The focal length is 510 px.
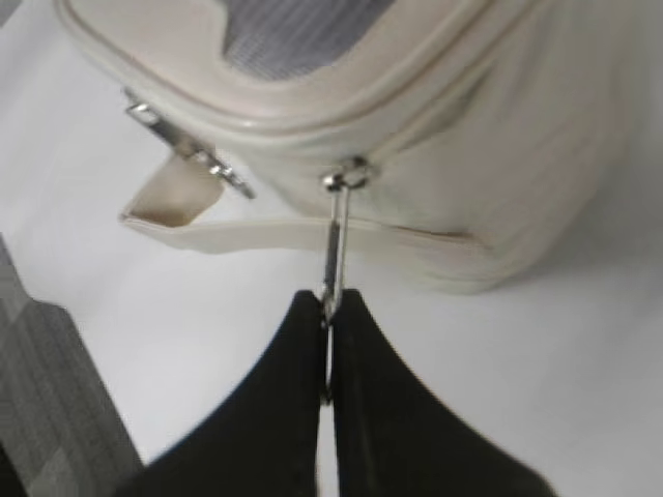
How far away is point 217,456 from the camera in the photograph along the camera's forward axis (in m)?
0.06

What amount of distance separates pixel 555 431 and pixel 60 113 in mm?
328

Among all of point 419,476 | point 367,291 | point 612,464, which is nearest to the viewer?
point 419,476

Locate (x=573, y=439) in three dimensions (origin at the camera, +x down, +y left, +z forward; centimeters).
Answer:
(5.5, -6.3, 13.4)

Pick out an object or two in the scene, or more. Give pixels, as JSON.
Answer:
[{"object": "loose strap", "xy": [259, 237]}]

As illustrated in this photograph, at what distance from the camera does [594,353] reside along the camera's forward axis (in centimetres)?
13.8

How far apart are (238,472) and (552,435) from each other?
108 mm

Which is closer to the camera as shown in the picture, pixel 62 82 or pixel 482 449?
pixel 482 449

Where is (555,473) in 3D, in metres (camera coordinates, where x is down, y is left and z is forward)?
(0.064, -0.058, 0.134)

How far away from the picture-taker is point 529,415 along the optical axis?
141mm

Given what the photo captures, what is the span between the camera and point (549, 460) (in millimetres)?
136

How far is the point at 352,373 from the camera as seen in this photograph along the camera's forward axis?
8.4cm

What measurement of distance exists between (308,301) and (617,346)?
8.6 cm

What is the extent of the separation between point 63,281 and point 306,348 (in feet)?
0.73

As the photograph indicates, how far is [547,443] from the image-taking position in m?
0.14

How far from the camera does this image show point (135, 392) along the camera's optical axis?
216mm

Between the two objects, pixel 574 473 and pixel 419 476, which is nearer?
pixel 419 476

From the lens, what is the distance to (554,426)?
13.7cm
